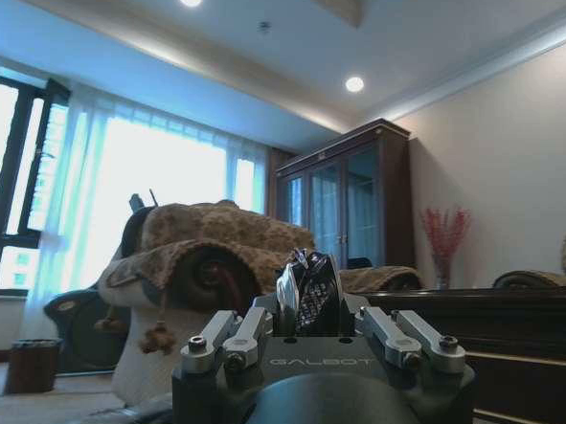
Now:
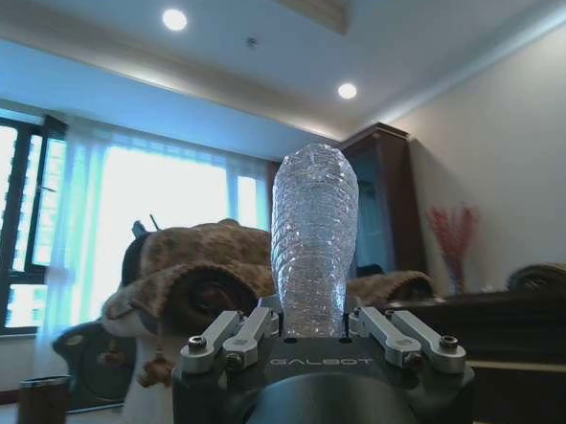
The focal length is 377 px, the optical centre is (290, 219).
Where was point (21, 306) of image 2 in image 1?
[12, 269]
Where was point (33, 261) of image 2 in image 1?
[28, 225]
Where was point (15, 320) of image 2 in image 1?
[4, 281]
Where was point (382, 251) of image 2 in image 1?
[374, 245]
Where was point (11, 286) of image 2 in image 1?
[4, 248]
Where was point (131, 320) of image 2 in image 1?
[132, 289]
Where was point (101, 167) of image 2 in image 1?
[102, 137]
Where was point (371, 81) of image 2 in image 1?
[378, 77]
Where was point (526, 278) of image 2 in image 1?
[510, 282]
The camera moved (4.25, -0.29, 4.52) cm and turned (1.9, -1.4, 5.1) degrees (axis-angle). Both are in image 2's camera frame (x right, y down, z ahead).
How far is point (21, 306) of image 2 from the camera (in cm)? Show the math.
Same point in image 1: (12, 269)
Lens distortion: small
With the camera's turn undone = (12, 269) rotated by (-1.9, 1.4, -5.1) degrees = (30, 305)
Shift in x = 30 - 21 = 9 px, too small to triangulate
Depth by eye: about 294.0 cm
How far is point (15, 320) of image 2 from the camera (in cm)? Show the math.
Same point in image 1: (4, 281)
Lens distortion: small
With the camera's turn undone = (4, 281) rotated by (-1.9, 1.4, -5.1) degrees = (23, 317)
Shift in x = 23 - 15 = 8 px, too small to triangulate
Depth by eye: about 289.9 cm
